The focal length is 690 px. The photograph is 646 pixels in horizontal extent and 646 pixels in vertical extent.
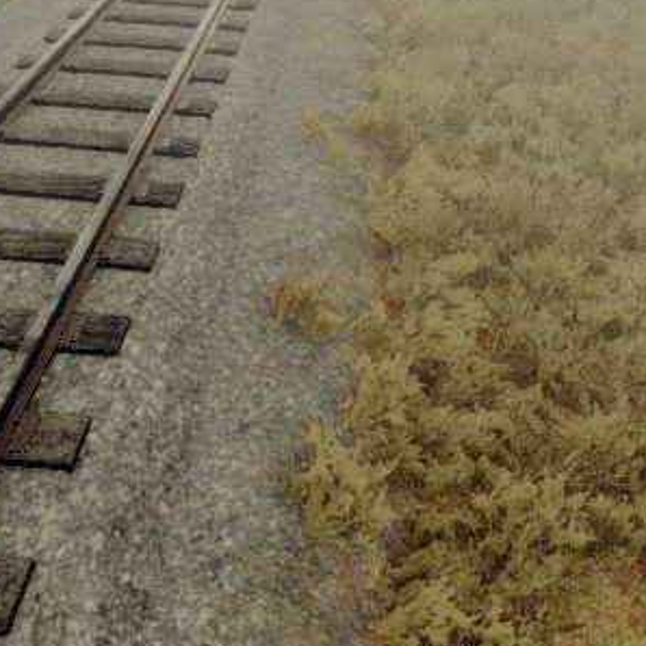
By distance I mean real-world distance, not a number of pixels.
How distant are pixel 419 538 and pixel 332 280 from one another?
7.75 feet

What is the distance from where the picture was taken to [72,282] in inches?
190

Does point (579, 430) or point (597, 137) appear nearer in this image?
point (579, 430)

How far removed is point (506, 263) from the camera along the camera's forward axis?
7.12 metres

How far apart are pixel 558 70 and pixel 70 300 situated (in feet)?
28.8

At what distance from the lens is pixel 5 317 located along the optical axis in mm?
4676

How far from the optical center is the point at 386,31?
12.5 metres

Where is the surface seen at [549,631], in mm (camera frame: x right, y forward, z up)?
(1286, 3860, -1776)

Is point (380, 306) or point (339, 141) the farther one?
point (339, 141)

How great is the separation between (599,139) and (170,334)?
6.56 metres

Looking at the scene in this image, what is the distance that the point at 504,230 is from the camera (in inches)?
278

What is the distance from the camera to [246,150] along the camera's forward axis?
7329mm

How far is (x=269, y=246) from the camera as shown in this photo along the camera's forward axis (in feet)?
19.8

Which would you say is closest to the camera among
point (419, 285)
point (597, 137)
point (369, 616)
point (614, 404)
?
point (369, 616)

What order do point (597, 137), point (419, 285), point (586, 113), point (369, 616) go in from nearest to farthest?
point (369, 616), point (419, 285), point (597, 137), point (586, 113)

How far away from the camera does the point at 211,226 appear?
6.02m

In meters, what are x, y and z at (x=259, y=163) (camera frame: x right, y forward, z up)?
(-0.68, 7.27, 1.58)

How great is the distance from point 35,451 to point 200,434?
0.98 metres

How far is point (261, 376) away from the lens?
4720mm

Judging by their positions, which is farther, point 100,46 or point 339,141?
point 100,46

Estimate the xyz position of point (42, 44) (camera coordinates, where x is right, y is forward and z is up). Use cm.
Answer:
(-362, 914, 350)

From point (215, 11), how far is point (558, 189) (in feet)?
17.6

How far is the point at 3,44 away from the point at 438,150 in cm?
602
